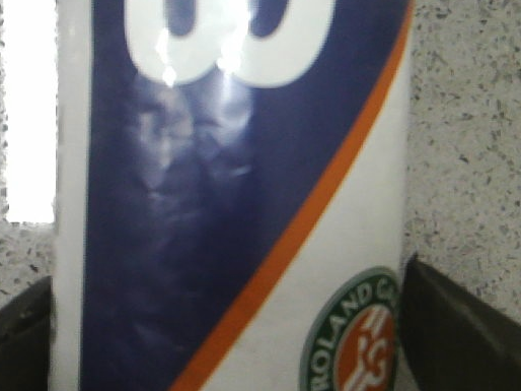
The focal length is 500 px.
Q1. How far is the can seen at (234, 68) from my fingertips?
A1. approx. 6.7 centimetres

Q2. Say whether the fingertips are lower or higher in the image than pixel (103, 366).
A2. higher

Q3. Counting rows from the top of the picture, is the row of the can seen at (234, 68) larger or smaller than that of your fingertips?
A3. smaller

